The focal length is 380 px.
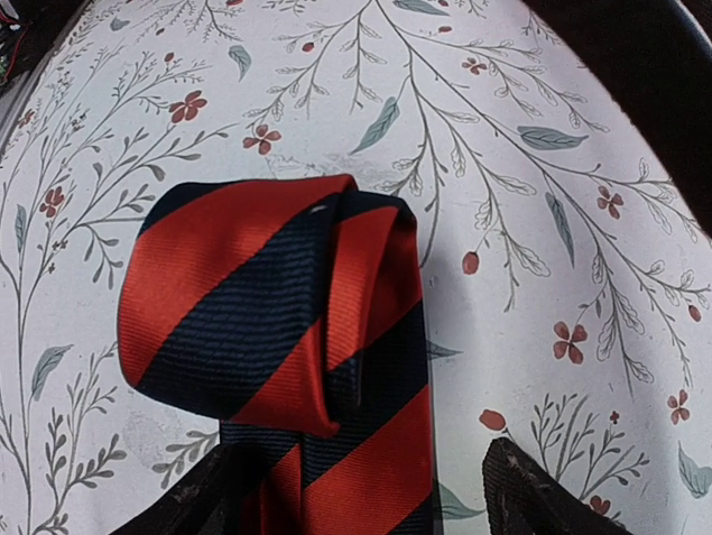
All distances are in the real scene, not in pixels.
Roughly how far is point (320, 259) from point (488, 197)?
80 mm

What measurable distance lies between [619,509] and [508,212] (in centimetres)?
11.0

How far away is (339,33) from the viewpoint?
0.168m

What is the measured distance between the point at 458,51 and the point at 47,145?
218 millimetres

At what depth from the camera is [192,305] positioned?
0.072 metres

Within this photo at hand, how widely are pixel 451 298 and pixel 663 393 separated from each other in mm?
87

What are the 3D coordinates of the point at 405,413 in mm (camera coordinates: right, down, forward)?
(13, 38, 94)

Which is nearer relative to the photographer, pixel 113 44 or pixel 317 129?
pixel 317 129

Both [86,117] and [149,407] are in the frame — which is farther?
[86,117]

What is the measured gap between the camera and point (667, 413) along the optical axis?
3.77 inches

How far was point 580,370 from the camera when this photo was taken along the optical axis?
10.4cm

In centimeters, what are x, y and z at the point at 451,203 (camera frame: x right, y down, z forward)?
(3.3, -2.2, 12.8)

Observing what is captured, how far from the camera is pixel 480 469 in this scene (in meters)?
0.095

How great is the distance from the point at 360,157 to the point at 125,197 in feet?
0.313

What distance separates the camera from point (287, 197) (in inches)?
3.30

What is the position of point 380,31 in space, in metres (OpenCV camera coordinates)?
(0.012, -0.119, 0.168)

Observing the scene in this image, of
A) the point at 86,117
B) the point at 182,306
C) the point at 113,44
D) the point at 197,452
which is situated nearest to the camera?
the point at 182,306

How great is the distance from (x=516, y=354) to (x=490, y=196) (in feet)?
0.183

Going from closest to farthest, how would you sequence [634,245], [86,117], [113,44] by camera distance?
1. [634,245]
2. [86,117]
3. [113,44]

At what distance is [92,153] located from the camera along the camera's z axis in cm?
14.5

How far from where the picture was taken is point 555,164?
13.4cm

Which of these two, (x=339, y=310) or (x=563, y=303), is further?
(x=563, y=303)

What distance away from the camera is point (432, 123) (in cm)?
14.2
